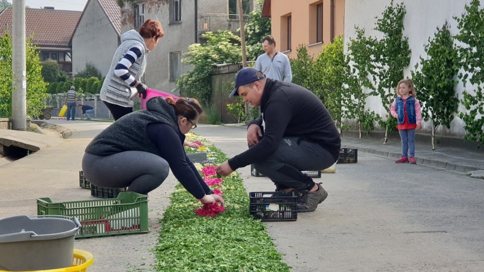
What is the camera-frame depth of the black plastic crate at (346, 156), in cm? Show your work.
Edge pixels: (337, 159), (357, 159)
True size parallel to the image plane ~ 35.2 cm
Apparent size = 357 - 337 = 20 px
Focal length ~ 680 px
Depth = focal length * true size / apparent size = 680 * 35.2 / 20 = 1196.8 cm
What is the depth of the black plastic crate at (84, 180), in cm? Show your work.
Edge pixels: (82, 170), (83, 188)
True size parallel to the image plane ~ 23.0 cm
Apparent size = sqrt((83 - 82)**2 + (188 - 170)**2) = 18 px
Depth = focal length * true size / apparent size = 680 * 23.0 / 18 = 868.9 cm
